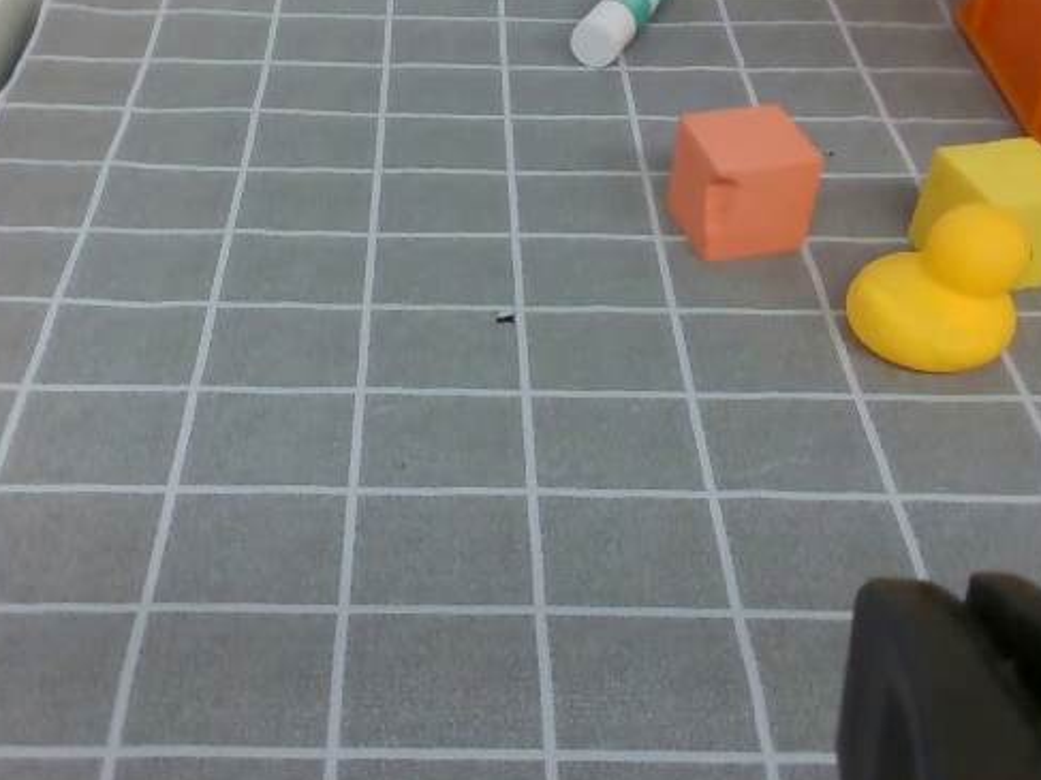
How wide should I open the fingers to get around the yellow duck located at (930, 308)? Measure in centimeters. 3.8 cm, roughly.
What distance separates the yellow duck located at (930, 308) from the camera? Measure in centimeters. About 38.3 cm.
